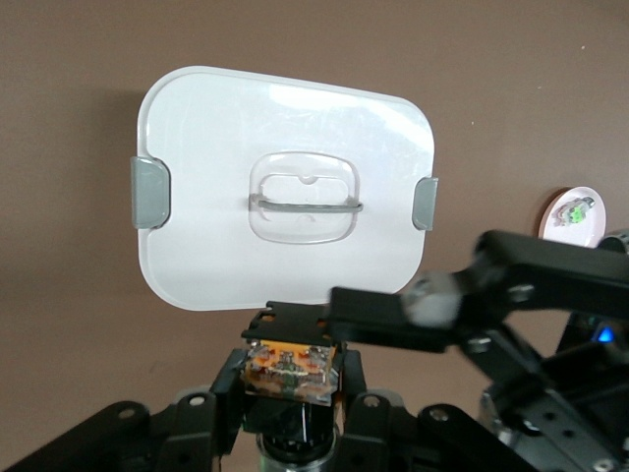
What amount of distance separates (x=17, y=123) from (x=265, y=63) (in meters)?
0.299

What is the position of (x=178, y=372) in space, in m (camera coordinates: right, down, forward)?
(-0.200, 0.190, 0.545)

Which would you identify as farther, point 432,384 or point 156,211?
point 432,384

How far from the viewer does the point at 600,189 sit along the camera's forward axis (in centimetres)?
79.8

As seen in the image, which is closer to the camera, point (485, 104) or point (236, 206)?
point (236, 206)

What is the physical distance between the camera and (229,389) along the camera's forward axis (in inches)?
5.02

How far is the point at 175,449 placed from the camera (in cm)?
8.8

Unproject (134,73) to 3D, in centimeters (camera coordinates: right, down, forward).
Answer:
(-22.1, -20.1, 45.4)

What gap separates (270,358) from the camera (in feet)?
0.418

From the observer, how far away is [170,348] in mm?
534

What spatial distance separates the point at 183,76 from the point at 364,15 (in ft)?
1.076

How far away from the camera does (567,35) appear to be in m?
0.686

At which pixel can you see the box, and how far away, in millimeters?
(197, 227), 366 millimeters

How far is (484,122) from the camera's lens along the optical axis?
0.655m

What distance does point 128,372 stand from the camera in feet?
1.701

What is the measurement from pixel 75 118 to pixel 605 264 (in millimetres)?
516

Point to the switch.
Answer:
(293, 366)

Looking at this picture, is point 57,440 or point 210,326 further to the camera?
point 210,326

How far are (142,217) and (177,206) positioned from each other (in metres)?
0.033
